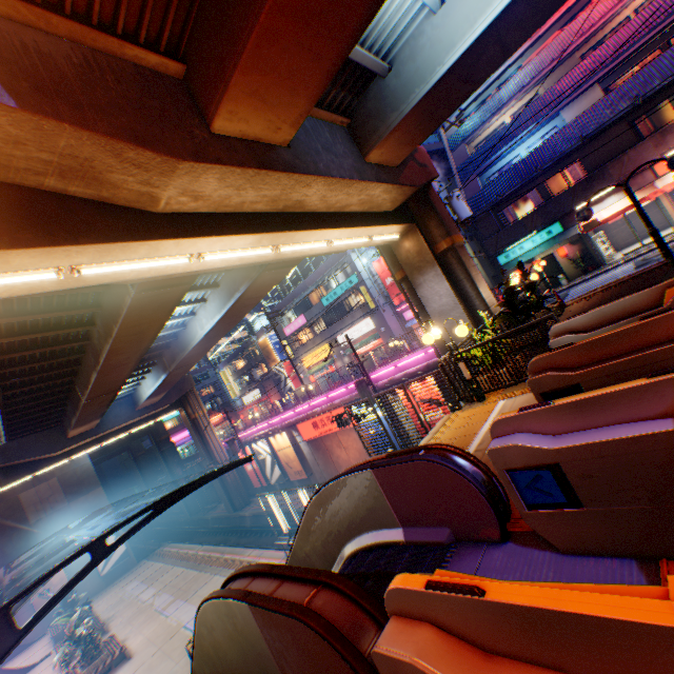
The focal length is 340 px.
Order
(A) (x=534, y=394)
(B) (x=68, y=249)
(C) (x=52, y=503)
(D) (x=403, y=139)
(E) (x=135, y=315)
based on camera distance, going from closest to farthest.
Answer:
(A) (x=534, y=394) < (B) (x=68, y=249) < (D) (x=403, y=139) < (E) (x=135, y=315) < (C) (x=52, y=503)

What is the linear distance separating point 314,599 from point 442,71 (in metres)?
11.1

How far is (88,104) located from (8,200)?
196 cm

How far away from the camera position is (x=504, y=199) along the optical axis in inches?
952

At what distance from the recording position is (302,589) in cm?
269

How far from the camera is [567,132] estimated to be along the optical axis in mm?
20828

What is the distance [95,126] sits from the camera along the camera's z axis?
510 cm

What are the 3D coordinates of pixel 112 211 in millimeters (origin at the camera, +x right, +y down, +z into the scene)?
(-4191, -2346, 6281)

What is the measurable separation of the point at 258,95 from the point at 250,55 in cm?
82

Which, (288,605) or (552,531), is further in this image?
(552,531)

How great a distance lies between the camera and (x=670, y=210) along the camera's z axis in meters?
19.4

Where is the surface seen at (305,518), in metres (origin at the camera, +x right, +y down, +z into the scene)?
(-0.52, 3.02, 5.60)

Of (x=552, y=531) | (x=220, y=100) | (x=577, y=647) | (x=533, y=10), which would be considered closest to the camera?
(x=577, y=647)

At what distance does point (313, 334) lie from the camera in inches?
1622

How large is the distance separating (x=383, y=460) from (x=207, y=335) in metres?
18.5

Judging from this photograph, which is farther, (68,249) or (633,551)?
(68,249)

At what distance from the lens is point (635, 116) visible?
19.2m

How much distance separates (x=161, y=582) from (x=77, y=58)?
3320 centimetres

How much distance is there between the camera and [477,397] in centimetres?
798

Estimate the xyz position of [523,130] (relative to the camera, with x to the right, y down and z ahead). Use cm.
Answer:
(1291, -1430, 2328)

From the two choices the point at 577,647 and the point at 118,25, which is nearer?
the point at 577,647

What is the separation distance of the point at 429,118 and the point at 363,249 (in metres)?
24.9

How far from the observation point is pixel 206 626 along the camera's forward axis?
154 inches
